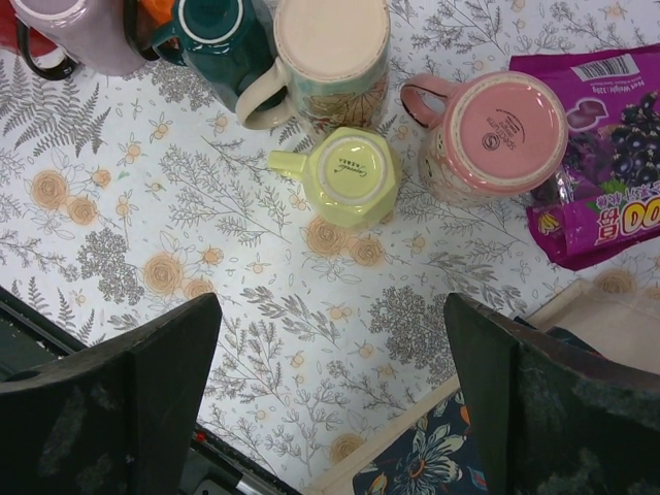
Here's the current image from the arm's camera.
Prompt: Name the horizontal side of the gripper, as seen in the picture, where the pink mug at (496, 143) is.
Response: Right

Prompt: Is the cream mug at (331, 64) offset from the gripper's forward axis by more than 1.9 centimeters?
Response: No

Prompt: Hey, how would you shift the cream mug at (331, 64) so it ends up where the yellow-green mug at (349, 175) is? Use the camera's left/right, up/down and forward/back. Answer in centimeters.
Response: Right: 1.2 centimeters; down: 6.5 centimeters; forward: 3.1 centimeters

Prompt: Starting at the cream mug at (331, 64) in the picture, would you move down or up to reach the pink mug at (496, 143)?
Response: Down

